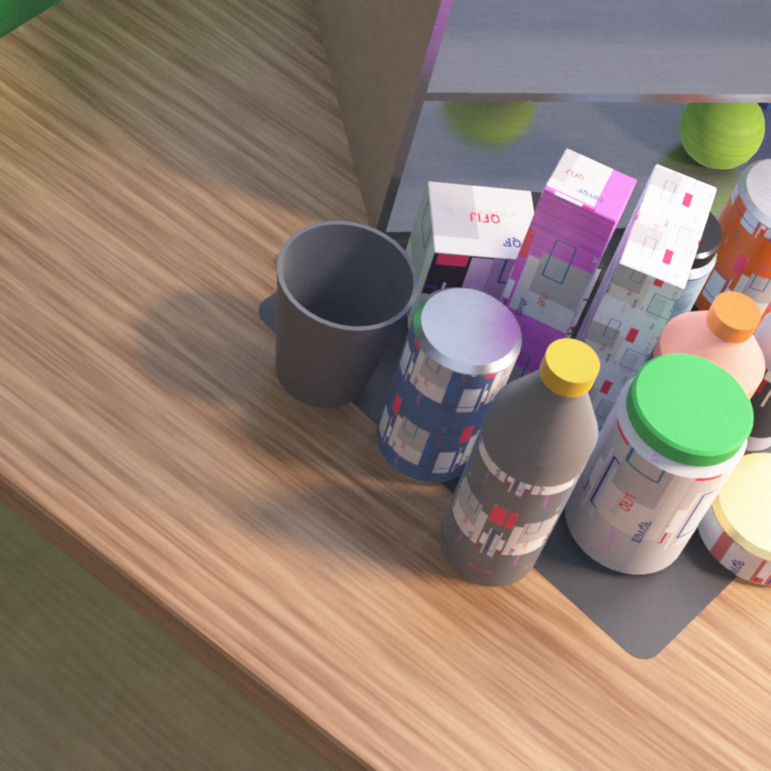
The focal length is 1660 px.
The box located at (562, 253) is how far from the camera?
Answer: 0.980 m
Between the cup located at (342, 293) and the bottle located at (523, 468), what's closest to the camera?
Answer: the bottle
How far from the camera would you say the jar located at (659, 462) is?
Answer: 0.953 m
Depth check: which is nearer the camera, pixel (691, 51) or pixel (25, 527)?
Answer: pixel (691, 51)
Looking at this photo, is pixel (563, 348) or pixel (284, 231) farther from where the picture was taken?
Answer: pixel (284, 231)
